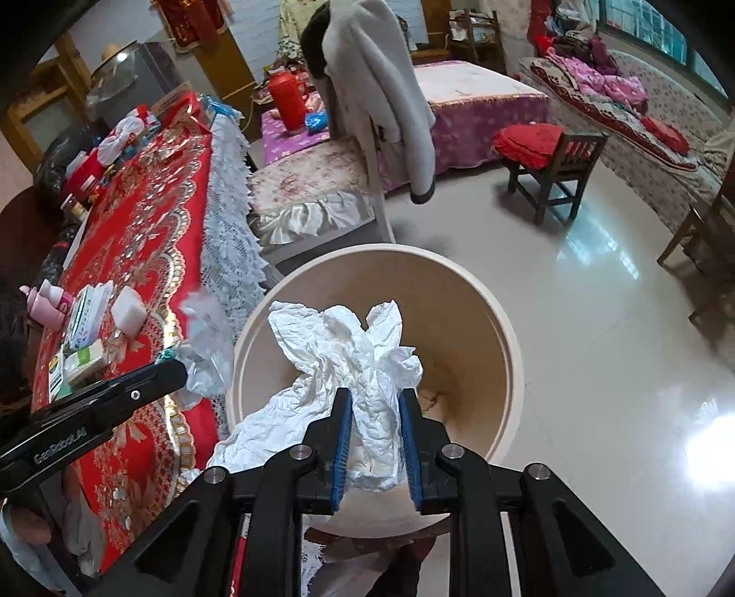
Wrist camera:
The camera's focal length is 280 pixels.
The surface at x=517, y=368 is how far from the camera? 19.8 centimetres or so.
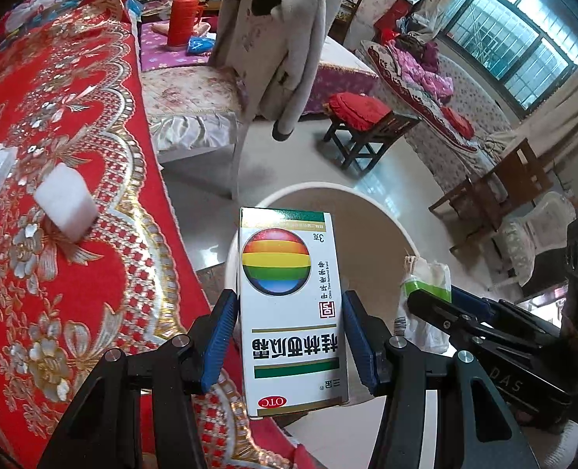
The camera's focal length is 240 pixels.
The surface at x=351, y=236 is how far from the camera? 37.1 centimetres or so.
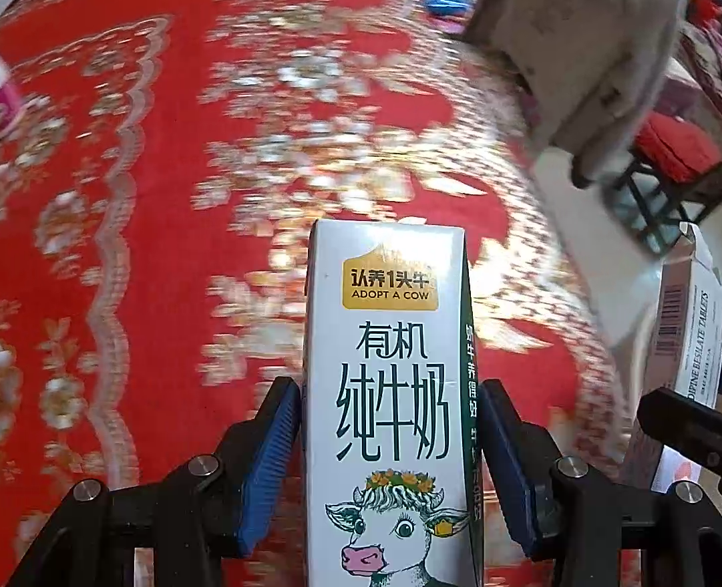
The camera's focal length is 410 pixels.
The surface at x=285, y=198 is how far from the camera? 23.0 centimetres or so.
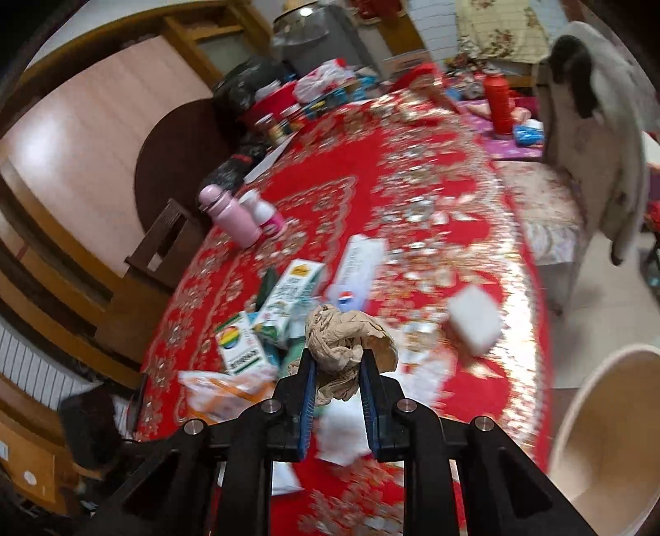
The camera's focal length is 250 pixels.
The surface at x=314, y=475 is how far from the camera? 21.3 centimetres or so.
